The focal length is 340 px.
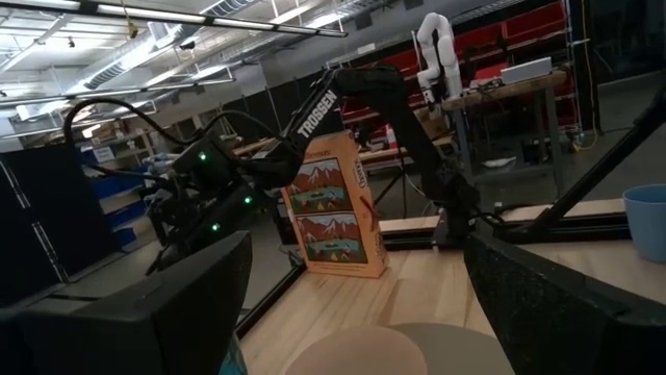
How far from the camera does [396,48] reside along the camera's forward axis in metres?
4.642

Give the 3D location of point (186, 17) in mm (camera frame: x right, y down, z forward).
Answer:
(-1537, -1789, 3453)

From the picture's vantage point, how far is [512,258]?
0.277 feet

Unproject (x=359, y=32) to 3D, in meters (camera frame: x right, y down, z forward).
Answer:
(0.369, -2.407, 5.134)

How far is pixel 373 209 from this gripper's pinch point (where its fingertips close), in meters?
0.586

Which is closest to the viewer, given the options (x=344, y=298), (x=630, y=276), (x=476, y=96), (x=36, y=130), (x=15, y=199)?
(x=630, y=276)

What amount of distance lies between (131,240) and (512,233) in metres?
5.610

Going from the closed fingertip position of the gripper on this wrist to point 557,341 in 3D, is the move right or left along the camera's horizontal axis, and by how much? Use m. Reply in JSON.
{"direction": "right", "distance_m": 0.037}

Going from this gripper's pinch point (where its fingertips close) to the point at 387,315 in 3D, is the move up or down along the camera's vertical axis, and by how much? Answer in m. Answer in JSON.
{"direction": "down", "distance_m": 0.197}

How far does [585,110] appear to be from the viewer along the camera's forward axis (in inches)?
150.27

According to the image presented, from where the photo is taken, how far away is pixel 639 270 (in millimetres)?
518

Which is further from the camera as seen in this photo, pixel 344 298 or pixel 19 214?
pixel 19 214

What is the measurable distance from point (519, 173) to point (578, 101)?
1784 mm

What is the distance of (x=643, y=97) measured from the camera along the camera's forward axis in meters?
4.220

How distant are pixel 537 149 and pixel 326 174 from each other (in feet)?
9.859

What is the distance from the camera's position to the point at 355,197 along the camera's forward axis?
66.9 cm

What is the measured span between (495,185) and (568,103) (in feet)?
5.187

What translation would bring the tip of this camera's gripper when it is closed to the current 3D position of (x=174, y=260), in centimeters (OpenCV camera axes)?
(-20.0, 6.4, 28.5)

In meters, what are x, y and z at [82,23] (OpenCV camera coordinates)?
(-3.343, -2.207, 4.409)

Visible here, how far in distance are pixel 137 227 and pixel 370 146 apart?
13.421 feet

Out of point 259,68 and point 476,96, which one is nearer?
point 476,96

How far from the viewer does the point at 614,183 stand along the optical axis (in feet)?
8.818

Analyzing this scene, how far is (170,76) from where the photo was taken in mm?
5236

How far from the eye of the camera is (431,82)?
2.730 meters

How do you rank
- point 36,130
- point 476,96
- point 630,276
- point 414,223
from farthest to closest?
point 36,130 > point 476,96 > point 414,223 > point 630,276

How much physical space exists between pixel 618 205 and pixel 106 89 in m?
6.411
